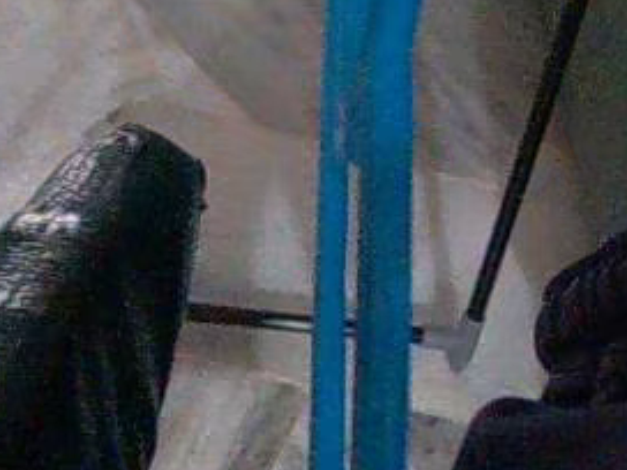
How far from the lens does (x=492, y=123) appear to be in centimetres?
100.0

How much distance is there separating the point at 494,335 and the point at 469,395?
0.221 ft

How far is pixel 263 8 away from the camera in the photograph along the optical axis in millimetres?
1048

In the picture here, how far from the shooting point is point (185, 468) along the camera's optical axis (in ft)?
2.50

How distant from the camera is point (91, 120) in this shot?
938 mm

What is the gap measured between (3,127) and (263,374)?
0.36 meters

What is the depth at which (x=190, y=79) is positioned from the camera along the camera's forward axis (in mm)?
980

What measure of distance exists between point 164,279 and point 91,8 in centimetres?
99.1

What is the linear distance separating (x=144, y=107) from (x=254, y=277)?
22.3 centimetres

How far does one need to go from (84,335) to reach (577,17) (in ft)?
2.24

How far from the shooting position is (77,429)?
0.07m

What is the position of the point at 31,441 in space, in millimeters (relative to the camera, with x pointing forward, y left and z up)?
(63, 18, -13)

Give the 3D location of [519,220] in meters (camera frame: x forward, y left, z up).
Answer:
(0.933, -0.208, 0.015)

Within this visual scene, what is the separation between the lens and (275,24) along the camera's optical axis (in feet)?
3.40

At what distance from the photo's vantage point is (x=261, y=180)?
36.21 inches

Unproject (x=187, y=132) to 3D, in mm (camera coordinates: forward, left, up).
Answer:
(943, 125, 104)

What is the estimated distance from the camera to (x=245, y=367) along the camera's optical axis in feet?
2.66
